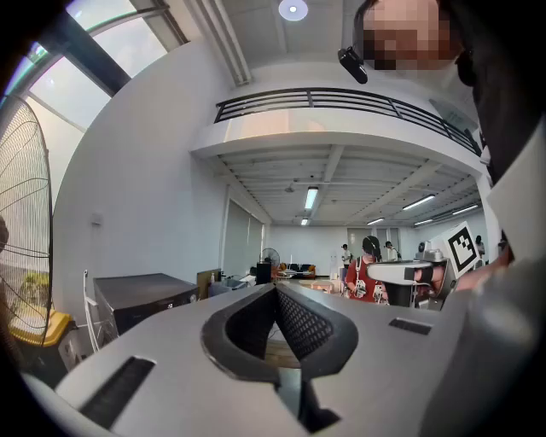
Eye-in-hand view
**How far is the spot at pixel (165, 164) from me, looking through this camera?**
1.184 meters.

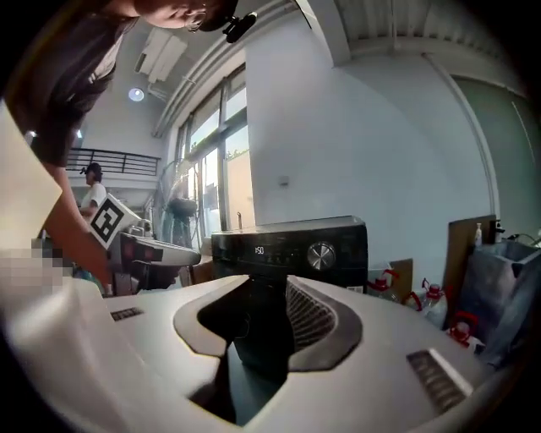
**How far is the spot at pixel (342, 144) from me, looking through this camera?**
0.900 meters.

